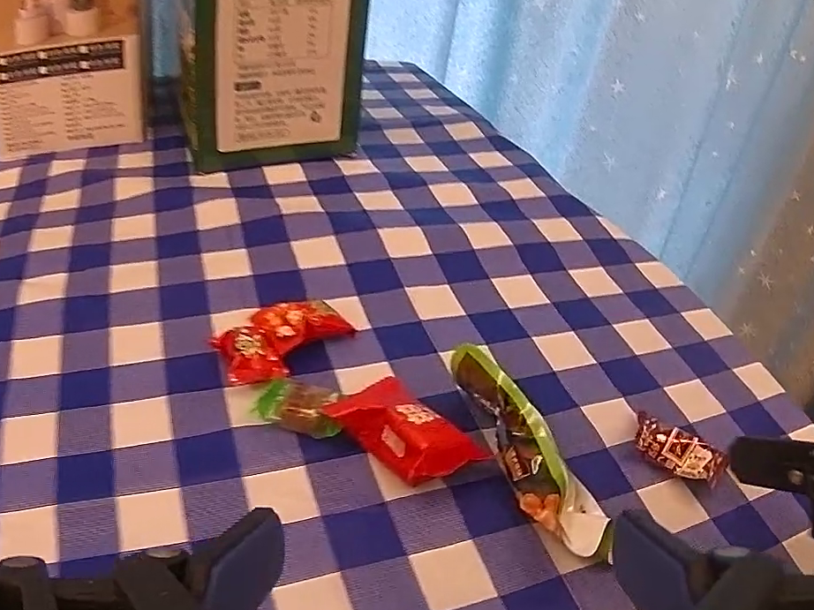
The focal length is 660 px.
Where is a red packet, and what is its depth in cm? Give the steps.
Pixel: (386, 419)
Edges: (382, 461), (426, 406)
Span in the image = sqrt((426 - 382)^2 + (461 - 406)^2) = 70 px
True span: about 2.9 cm
Depth = focal length * true span / span in the image = 660 * 2.9 / 70 = 27.3 cm
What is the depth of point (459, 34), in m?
0.744
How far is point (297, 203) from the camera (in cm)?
42.0
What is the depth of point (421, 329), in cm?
35.4
